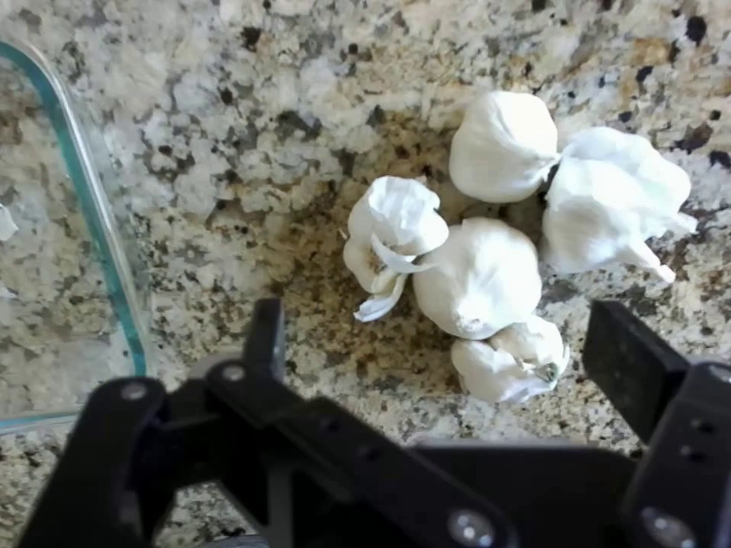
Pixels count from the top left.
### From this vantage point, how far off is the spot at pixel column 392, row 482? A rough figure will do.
8 cm

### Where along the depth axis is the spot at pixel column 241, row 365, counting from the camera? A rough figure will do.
12 cm

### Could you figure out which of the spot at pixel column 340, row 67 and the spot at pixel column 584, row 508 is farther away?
The spot at pixel column 340, row 67

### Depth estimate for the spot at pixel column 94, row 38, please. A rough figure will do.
25 cm

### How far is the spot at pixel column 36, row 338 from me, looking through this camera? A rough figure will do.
30 cm

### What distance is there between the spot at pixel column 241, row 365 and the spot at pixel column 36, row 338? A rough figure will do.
24 cm

